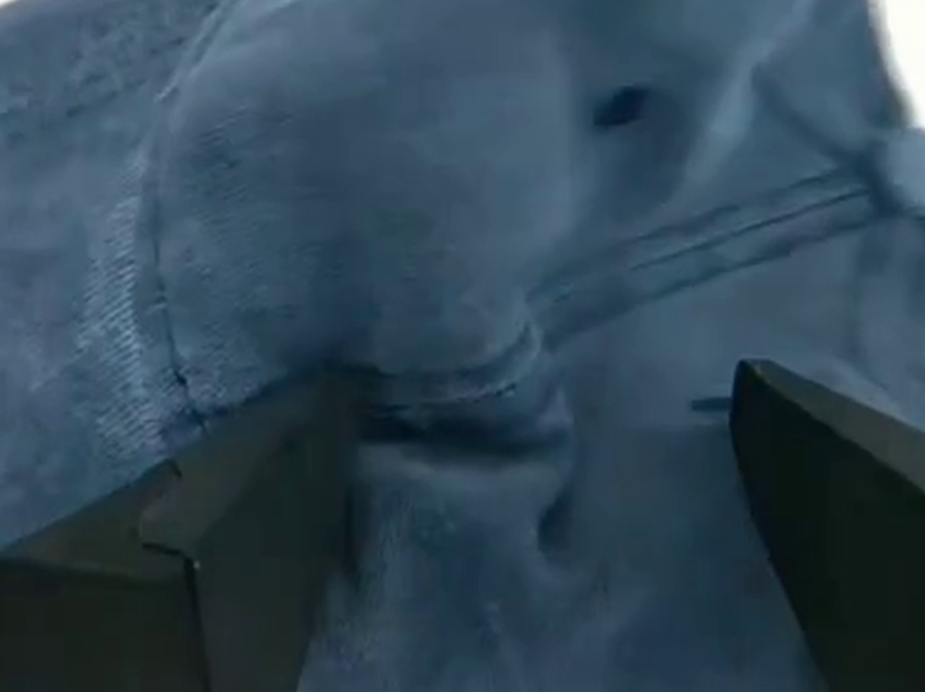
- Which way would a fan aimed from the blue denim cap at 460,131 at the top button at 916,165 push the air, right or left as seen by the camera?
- Right
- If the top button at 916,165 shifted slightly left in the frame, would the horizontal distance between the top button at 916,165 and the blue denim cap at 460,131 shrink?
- Yes
